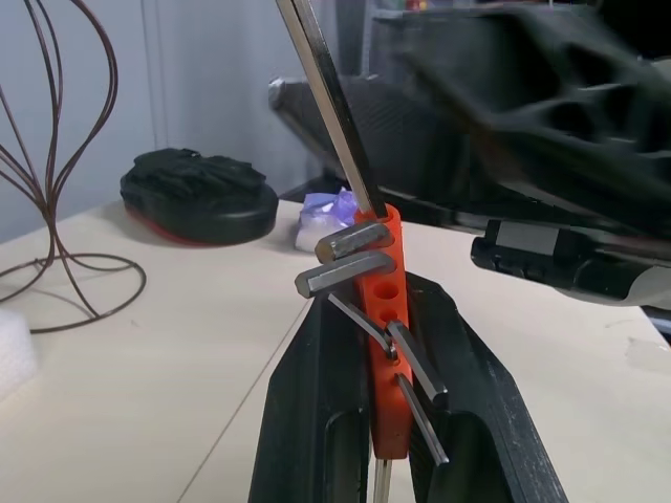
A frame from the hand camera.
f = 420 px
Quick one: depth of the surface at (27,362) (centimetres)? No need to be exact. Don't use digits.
Thirty-two centimetres.
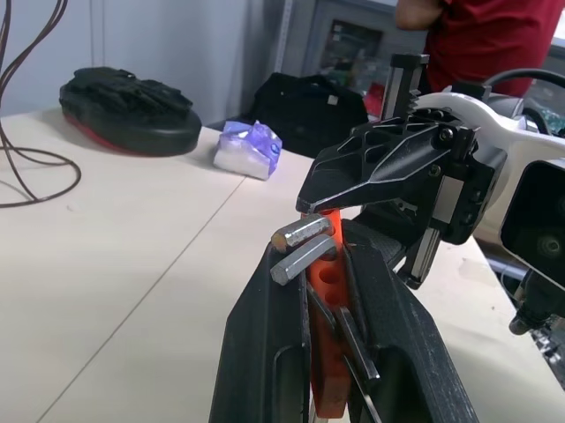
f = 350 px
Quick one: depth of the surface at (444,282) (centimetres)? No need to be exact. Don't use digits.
Forty-four centimetres.
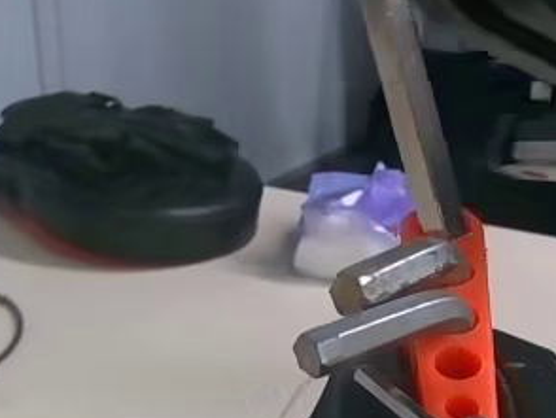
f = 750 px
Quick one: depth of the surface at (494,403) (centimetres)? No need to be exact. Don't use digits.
Seven centimetres.
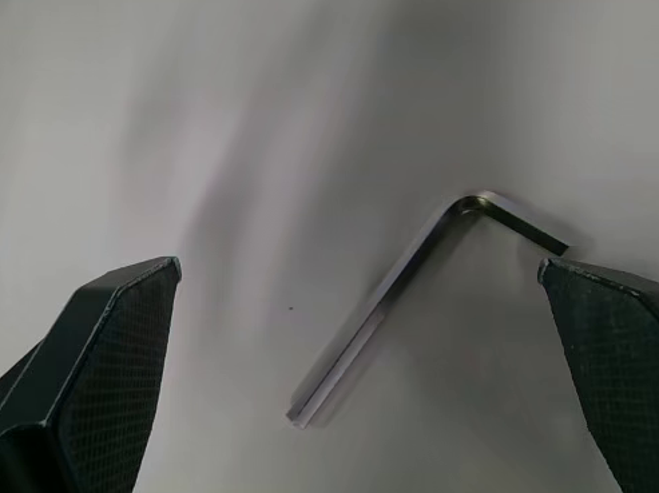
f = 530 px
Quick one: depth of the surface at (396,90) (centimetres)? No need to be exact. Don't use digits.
Thirteen centimetres.
